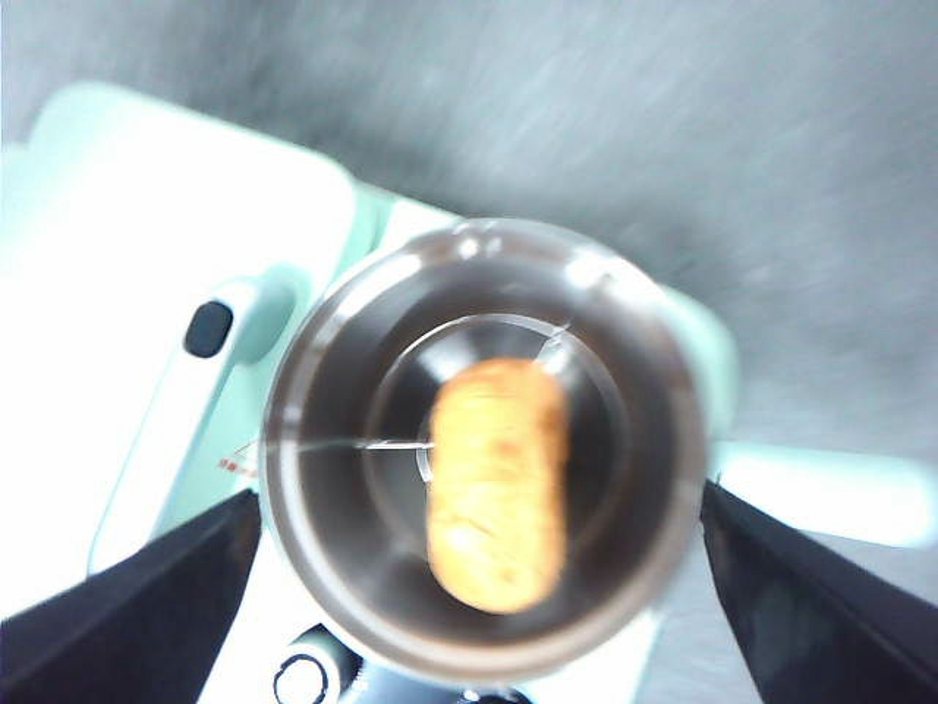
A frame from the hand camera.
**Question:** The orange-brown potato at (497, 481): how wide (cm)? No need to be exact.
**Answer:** 5 cm

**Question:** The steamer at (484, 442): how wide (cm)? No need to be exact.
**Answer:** 15 cm

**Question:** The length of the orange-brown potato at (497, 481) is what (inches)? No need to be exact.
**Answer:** 3 in

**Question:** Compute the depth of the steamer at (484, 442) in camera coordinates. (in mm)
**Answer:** 219 mm

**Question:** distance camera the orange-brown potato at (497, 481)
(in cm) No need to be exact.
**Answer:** 22 cm

